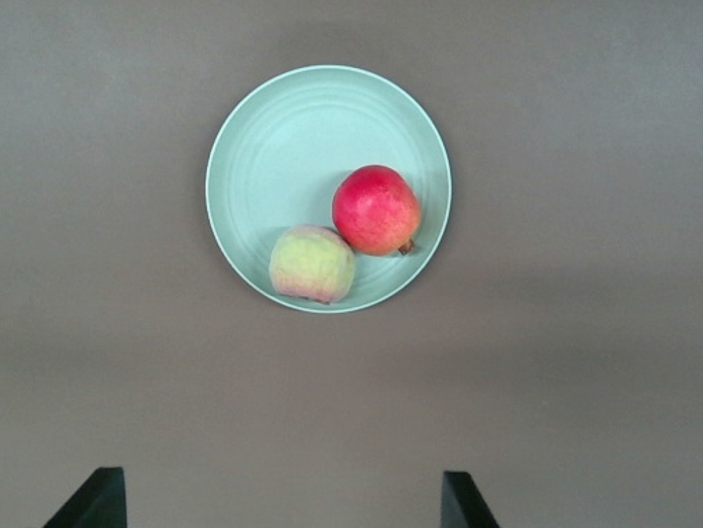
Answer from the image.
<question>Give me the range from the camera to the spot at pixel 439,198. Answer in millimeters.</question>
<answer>The camera is 505 mm from the spot at pixel 439,198.</answer>
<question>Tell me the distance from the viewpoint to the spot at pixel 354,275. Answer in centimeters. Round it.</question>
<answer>Somewhere near 53 cm.</answer>
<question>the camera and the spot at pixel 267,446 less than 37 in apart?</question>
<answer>Yep.</answer>
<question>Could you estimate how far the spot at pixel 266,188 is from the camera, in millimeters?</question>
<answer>It's about 512 mm away.</answer>
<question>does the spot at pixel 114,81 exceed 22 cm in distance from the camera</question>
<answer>Yep.</answer>
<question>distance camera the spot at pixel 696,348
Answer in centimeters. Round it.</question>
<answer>Roughly 56 cm from the viewpoint.</answer>
